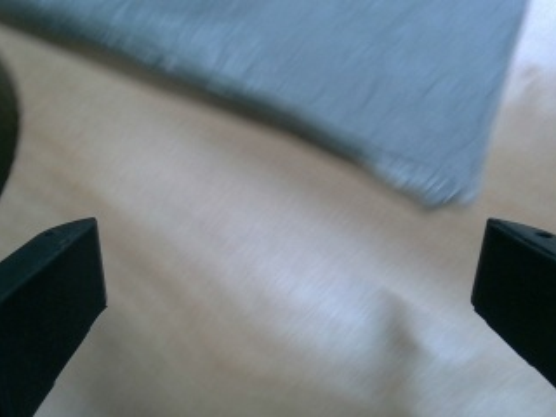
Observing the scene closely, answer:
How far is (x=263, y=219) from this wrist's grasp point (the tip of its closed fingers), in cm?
3.0

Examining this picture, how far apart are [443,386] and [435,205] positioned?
6.1 cm

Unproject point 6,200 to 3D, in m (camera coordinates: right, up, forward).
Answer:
(-0.110, 0.003, 0.145)

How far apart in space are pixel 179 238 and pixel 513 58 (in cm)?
16.5

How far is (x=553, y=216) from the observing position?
0.463 feet

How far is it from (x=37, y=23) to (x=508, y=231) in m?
0.228

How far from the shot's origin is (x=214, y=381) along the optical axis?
4.67 inches

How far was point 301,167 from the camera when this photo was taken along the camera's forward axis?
0.493 ft

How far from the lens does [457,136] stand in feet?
0.513

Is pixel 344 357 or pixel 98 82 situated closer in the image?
pixel 344 357

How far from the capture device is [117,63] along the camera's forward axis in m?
0.176

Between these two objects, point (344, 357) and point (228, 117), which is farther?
point (228, 117)

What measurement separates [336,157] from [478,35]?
0.315ft

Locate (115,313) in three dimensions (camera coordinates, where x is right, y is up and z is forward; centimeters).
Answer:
(-5.6, -3.6, 12.7)

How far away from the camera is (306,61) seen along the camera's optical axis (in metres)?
0.174

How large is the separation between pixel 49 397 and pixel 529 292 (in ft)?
0.445

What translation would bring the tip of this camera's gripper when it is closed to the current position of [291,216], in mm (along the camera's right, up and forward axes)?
(3, 4, 29)

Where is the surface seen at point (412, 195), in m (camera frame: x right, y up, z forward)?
(0.050, 0.005, 0.145)

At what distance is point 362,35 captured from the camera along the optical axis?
0.181 metres

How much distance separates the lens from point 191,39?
0.182 m

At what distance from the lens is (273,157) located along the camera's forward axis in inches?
6.00

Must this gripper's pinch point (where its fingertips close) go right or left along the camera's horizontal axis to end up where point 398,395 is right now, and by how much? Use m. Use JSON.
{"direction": "right", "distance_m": 0.035}

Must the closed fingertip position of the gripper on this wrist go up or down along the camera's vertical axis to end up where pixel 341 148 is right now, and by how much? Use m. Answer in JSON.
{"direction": "up", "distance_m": 0.031}

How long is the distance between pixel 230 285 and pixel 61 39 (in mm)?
155
